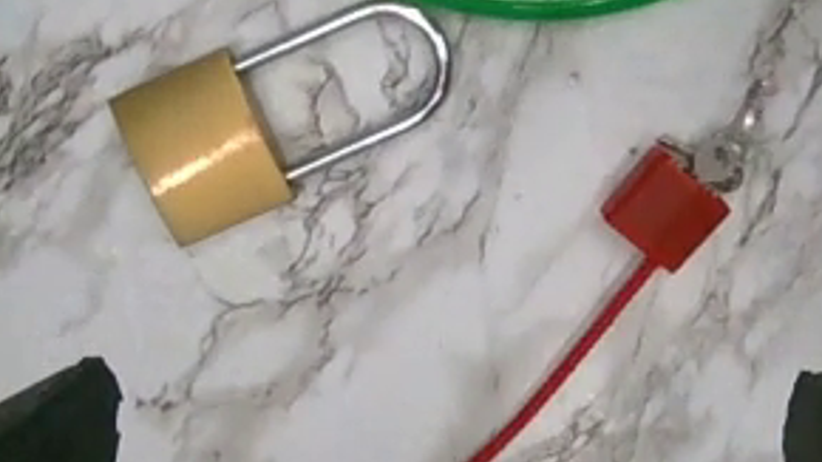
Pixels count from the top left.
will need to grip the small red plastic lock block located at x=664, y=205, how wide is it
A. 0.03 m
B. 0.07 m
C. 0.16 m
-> A.
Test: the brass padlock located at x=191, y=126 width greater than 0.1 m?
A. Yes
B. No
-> B.
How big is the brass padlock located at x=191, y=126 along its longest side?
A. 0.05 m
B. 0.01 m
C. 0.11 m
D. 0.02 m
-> C.
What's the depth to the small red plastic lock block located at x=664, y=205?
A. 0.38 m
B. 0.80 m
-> A.
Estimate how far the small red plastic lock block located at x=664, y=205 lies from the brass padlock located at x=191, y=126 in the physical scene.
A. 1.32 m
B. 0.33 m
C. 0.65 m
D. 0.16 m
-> D.
